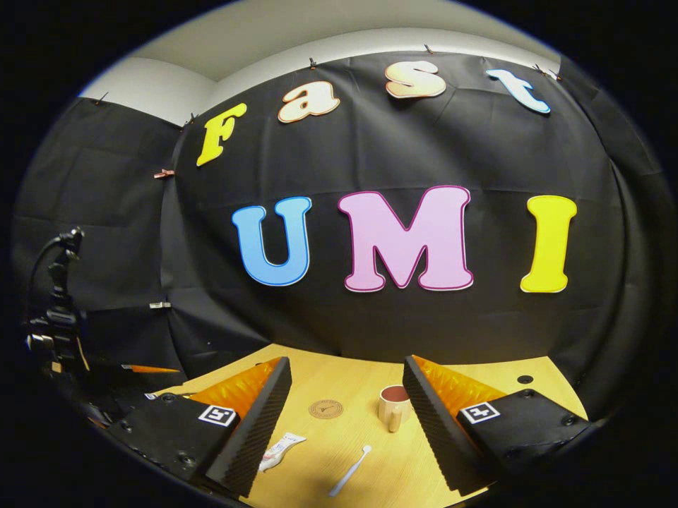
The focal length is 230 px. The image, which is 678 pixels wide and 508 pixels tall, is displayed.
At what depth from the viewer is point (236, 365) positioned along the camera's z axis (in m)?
0.696

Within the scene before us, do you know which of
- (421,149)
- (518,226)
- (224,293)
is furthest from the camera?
(224,293)

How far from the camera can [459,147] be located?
0.501 m

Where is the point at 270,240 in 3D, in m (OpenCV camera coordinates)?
(-0.226, -0.052, 0.721)

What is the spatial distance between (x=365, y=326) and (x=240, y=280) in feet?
1.657

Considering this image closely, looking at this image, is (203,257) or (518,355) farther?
(203,257)

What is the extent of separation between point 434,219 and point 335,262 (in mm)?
309

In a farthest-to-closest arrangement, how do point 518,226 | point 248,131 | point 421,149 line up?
point 248,131 > point 421,149 > point 518,226

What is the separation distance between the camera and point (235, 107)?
28.57 inches

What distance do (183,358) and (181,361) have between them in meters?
0.025

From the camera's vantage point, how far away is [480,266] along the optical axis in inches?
20.38

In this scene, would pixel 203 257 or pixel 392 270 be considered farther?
pixel 203 257

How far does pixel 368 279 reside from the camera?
62.9 centimetres

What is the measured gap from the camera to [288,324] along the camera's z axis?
2.679ft

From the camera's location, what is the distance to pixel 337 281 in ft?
2.188

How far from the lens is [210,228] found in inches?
31.38

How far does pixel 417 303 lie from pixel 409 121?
1.993ft

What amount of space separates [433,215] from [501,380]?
583mm

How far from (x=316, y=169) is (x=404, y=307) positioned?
53.2 centimetres

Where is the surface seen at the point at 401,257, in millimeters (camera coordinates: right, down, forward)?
(166, 9, 589)

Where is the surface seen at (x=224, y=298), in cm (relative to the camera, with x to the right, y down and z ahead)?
(-48.4, 20.7, 85.5)

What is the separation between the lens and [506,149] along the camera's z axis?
0.444m
